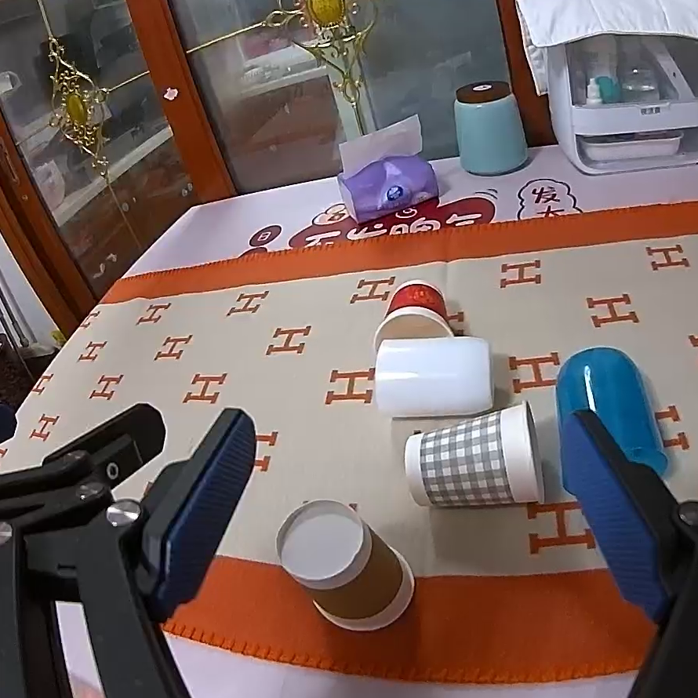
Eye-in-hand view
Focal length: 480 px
Q1. For which would a laser rangefinder at the camera measure a shorter light flight time: the white cup at pixel (426, 377) or the brown-sleeved paper cup at pixel (356, 579)?
A) the white cup
B) the brown-sleeved paper cup
A1. B

Q2. After a quarter turn clockwise of the image, which of the white cup at pixel (426, 377) or the brown-sleeved paper cup at pixel (356, 579) lies closer to the left edge?
A) the brown-sleeved paper cup
B) the white cup
A2. A

